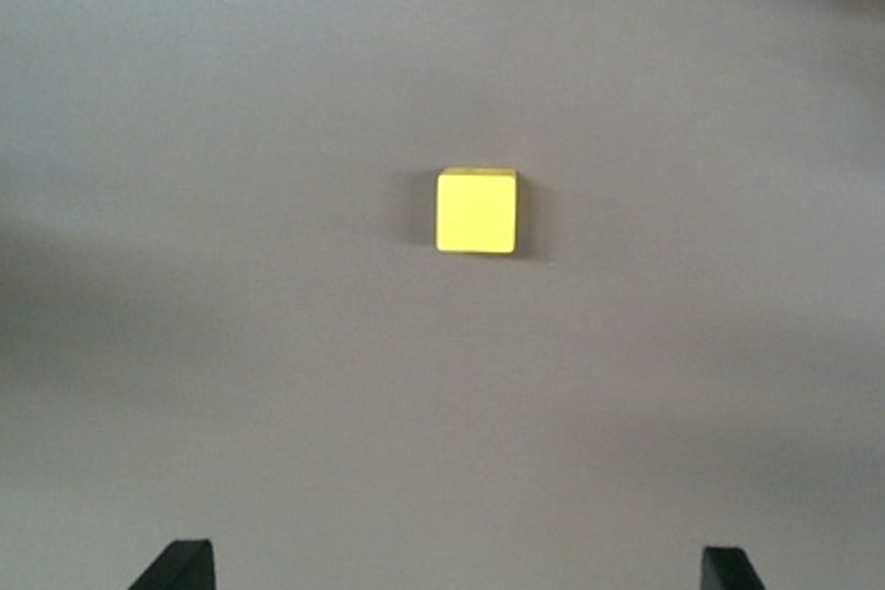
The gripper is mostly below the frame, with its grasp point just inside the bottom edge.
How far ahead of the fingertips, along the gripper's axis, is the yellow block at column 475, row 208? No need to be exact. About 37 centimetres.
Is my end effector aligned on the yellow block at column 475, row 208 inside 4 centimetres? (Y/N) N.
